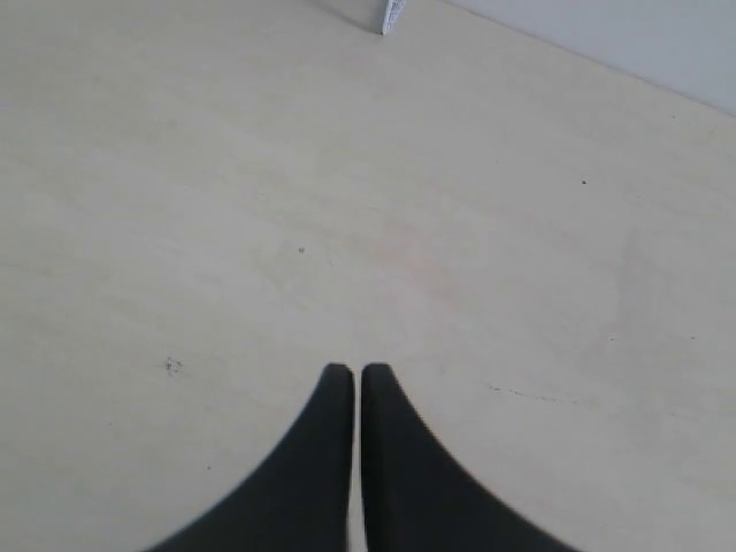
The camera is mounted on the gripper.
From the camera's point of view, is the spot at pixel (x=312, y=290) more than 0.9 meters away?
No.
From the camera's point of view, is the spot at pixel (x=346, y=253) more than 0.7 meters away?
No.
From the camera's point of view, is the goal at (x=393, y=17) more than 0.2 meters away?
Yes.
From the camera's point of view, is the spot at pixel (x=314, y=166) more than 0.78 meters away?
No.
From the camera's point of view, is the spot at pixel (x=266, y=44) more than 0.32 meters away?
Yes.
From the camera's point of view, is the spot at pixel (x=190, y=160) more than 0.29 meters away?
Yes.
